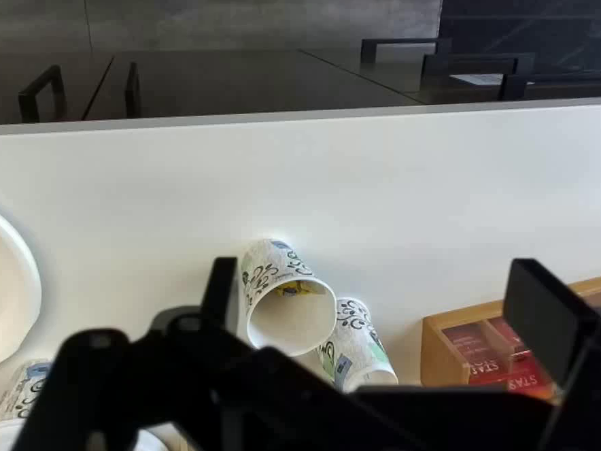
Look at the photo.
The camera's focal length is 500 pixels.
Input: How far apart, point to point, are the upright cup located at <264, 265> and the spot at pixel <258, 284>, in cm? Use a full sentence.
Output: The direct distance between the upright cup located at <264, 265> and the spot at pixel <258, 284> works out to 2.7 centimetres.
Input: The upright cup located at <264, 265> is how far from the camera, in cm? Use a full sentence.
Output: The depth of the upright cup located at <264, 265> is 48.4 centimetres.
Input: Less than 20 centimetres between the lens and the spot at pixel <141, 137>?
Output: no
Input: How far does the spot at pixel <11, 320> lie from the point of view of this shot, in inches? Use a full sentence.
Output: From the lens, the spot at pixel <11, 320> is about 19.3 inches away.
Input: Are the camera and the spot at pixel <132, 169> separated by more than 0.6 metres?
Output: no
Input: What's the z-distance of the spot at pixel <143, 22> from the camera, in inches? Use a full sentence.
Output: In this image, the depth of the spot at pixel <143, 22> is roughly 46.0 inches.
